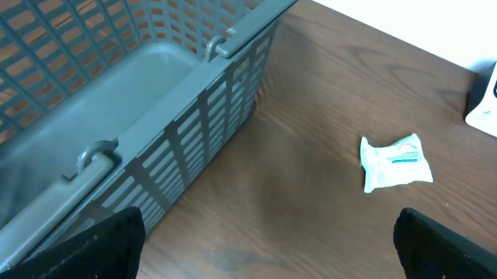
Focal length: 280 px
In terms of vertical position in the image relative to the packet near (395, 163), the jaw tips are further down.
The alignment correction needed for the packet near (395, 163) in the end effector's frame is 20 centimeters to the right and 17 centimeters down.
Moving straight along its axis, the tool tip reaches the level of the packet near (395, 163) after 29 centimeters.
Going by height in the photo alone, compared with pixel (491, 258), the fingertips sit higher.
